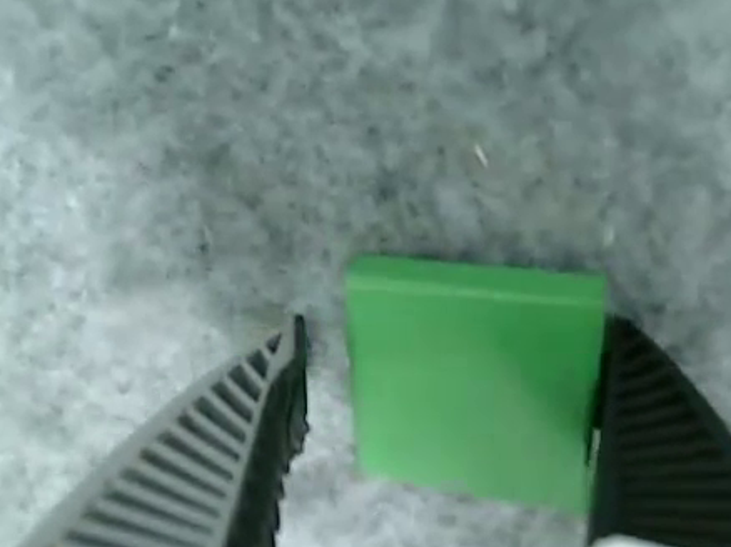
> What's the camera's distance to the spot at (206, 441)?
Approximately 10 cm.
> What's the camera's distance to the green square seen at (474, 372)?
Approximately 11 cm.
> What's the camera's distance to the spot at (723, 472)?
Approximately 9 cm.
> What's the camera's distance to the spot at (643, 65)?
Approximately 9 cm.
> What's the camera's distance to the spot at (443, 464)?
Approximately 12 cm.
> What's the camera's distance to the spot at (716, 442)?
Approximately 9 cm.
